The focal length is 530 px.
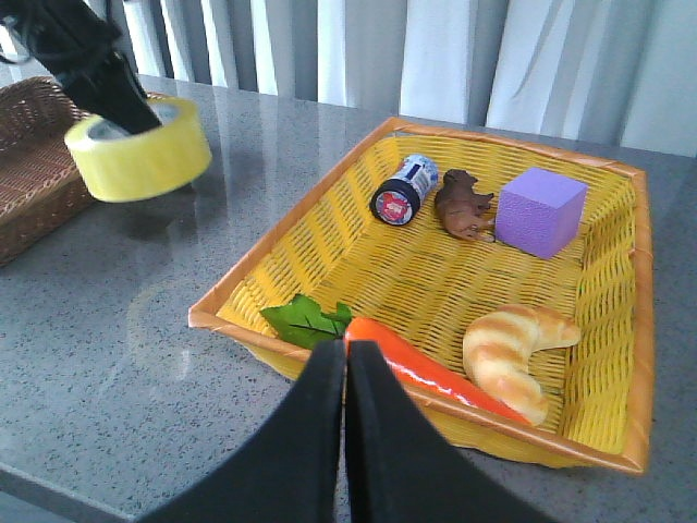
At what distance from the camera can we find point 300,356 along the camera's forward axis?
0.328 m

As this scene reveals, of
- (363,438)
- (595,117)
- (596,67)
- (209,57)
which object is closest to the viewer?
(363,438)

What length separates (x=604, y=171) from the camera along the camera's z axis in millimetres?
575

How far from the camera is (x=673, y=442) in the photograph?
1.245 ft

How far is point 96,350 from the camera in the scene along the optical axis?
44.0 centimetres

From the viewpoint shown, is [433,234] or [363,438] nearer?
[363,438]

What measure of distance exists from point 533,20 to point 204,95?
506mm

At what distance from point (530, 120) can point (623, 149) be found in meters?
0.130

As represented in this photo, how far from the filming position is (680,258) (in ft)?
1.812

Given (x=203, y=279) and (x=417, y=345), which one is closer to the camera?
(x=417, y=345)

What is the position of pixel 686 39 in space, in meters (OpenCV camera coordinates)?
(0.419, -0.256, 0.662)

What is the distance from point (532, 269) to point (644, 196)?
0.428ft

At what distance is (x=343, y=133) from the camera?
0.781 meters

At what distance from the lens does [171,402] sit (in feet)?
1.311

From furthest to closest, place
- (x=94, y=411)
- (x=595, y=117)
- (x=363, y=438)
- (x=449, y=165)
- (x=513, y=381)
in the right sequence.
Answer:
(x=595, y=117) > (x=449, y=165) > (x=94, y=411) > (x=513, y=381) > (x=363, y=438)

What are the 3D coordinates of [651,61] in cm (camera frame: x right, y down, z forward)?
(39.2, -23.9, 69.1)

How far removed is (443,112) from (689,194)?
0.351 m

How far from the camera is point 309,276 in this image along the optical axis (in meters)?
0.478

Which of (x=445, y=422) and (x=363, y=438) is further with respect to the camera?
(x=445, y=422)

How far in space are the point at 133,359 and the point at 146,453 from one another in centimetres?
9.1

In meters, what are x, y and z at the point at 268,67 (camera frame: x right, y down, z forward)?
(-0.125, -0.295, 0.875)

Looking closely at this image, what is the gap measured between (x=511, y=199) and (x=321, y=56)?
45.3cm

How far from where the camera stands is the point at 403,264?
1.718 ft
